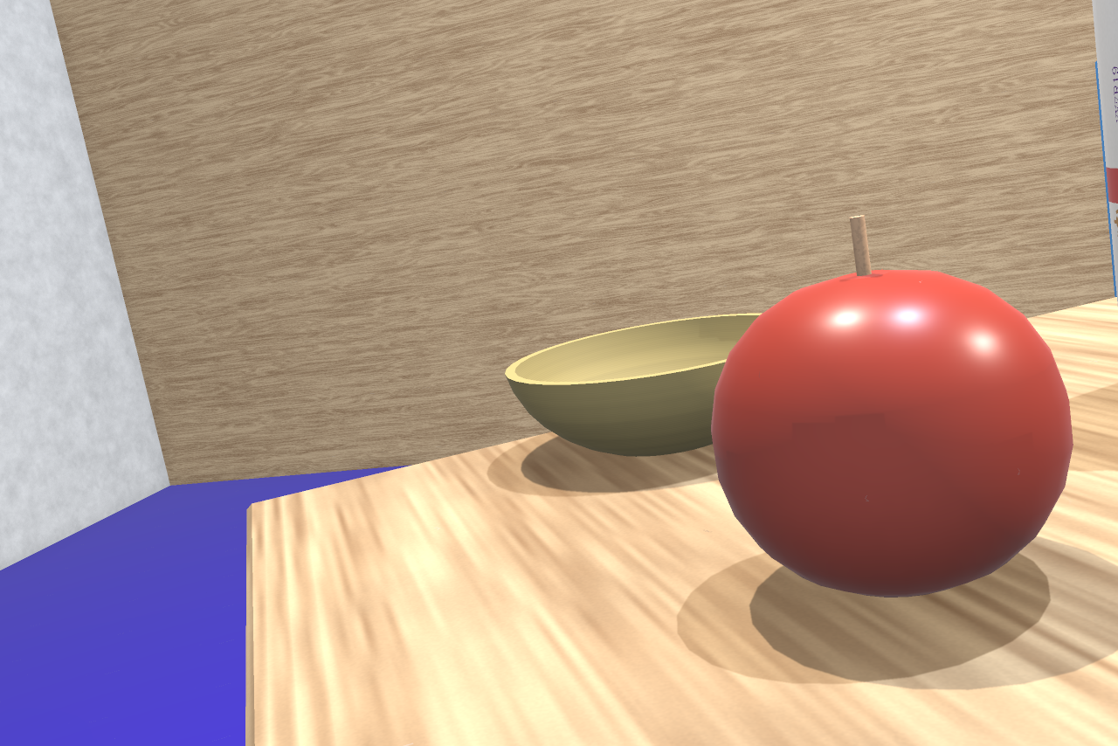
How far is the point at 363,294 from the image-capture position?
388.2cm

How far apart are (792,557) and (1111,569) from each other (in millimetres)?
56

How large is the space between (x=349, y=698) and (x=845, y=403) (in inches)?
3.89

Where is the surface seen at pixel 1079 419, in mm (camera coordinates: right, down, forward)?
(130, 12, 275)

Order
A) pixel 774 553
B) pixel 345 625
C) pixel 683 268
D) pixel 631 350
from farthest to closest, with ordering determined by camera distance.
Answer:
pixel 683 268
pixel 631 350
pixel 345 625
pixel 774 553

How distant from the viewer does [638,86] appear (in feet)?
11.190

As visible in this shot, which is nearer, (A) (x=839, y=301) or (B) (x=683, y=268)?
(A) (x=839, y=301)

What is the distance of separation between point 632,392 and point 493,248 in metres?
3.438

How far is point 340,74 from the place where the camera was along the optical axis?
371.9cm

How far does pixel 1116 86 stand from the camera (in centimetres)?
26.3

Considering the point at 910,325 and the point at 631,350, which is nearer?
the point at 910,325

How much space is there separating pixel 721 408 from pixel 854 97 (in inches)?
127.88

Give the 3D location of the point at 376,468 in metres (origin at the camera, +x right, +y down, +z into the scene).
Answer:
(-0.669, 0.351, 4.019)

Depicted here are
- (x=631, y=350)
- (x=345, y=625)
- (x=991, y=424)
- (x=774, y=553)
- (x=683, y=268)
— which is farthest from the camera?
(x=683, y=268)

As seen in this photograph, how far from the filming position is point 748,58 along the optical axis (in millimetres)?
3288

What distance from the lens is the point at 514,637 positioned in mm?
205

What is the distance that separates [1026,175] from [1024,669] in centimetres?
327.7

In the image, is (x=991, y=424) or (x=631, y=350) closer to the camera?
(x=991, y=424)

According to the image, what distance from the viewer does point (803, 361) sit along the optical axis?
0.575ft

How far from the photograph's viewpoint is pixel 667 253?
137.89 inches

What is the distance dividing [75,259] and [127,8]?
92.4 cm

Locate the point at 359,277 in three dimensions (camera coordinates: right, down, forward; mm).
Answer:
(-706, -338, 3872)

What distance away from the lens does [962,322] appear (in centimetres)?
17.2
